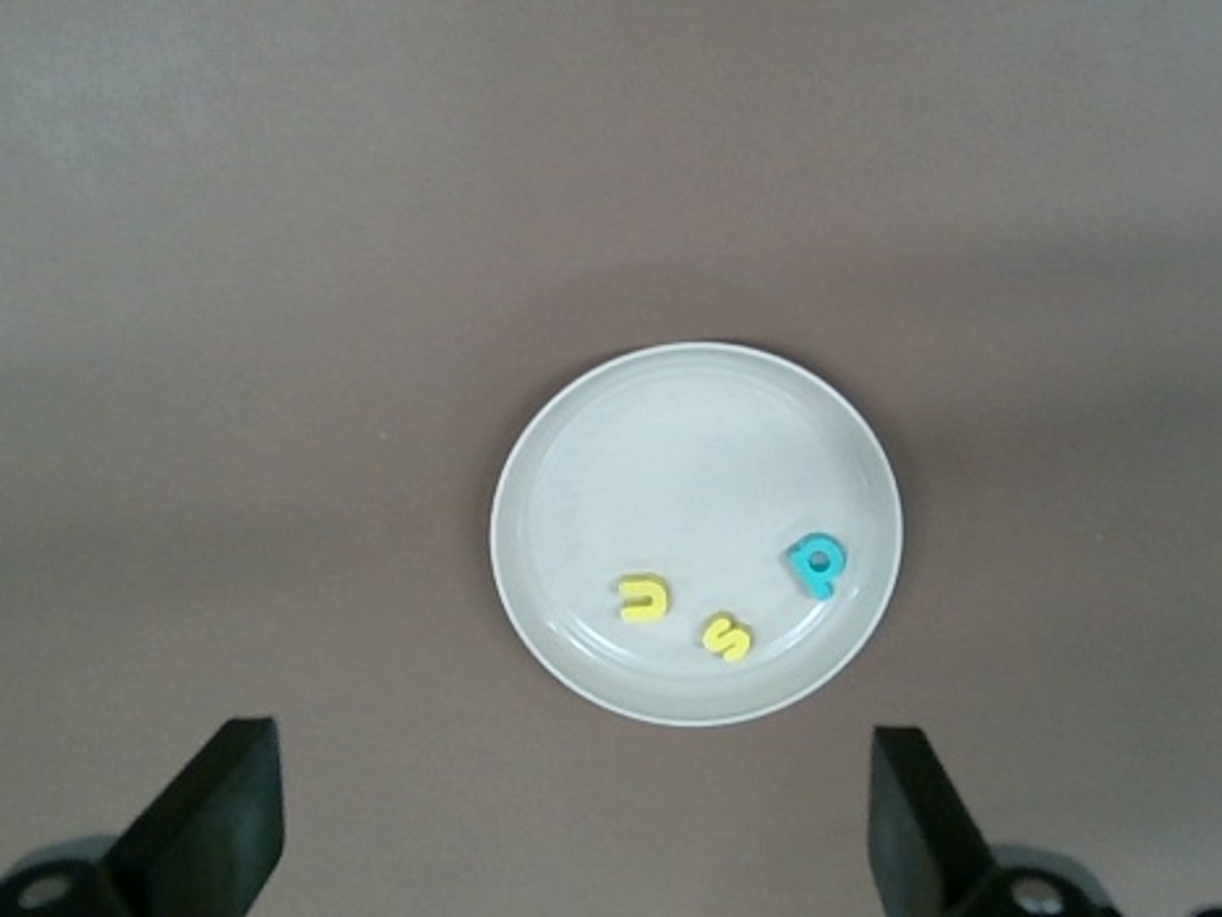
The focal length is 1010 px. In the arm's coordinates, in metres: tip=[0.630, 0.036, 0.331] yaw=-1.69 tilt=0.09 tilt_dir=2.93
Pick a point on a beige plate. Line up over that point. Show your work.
Beige plate: pixel (674, 442)
Going straight down, the gripper lands at: (627, 369)
Offset right in the picture ≈ 0.023 m
Offset up in the picture ≈ -0.041 m
Picture right, in the arm's axes = (cos(yaw), sin(yaw)) = (cos(-1.69), sin(-1.69)) = (-0.119, -0.993)
Picture up, in the arm's axes = (-sin(yaw), cos(yaw)) = (0.993, -0.119)
Move = offset right × picture right + offset up × picture up = 0.023 × (-0.119, -0.993) + (-0.041) × (0.993, -0.119) = (-0.043, -0.018) m
Goal = tip + move = (0.630, 0.036) + (-0.043, -0.018) = (0.587, 0.018) m
Length of the move = √((-0.043)² + (-0.018)²) = 0.047 m
Lined up to begin with (within 0.02 m)? 0.047 ≥ 0.02, so no
